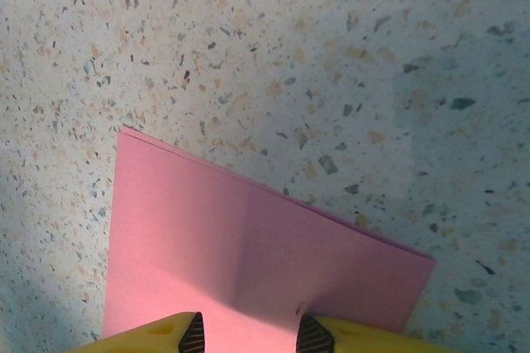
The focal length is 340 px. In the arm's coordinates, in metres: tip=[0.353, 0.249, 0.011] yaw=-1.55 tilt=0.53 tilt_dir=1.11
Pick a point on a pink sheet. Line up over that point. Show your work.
Pink sheet: at (209, 241)
Spot straight below the gripper: (264, 319)
Gap right in the picture ≈ -0.018 m
Gap up in the picture ≈ 0.021 m
Picture right, in the arm's axes = (cos(yaw), sin(yaw)) = (cos(-1.55), sin(-1.55)) = (0.021, -1.000)
Picture up, in the arm's axes = (-sin(yaw), cos(yaw)) = (1.000, 0.021)
Move = gap right * picture right + gap up * picture up = -0.018 * (0.021, -1.000) + 0.021 * (1.000, 0.021) = (0.021, 0.018) m
Target = tip + move = (0.353, 0.249) + (0.021, 0.018) = (0.374, 0.267) m
Distance to move = sqrt(0.021^2 + 0.018^2) = 0.028 m
Lined up already (within 0.02 m)? 0.028 >= 0.02, so no
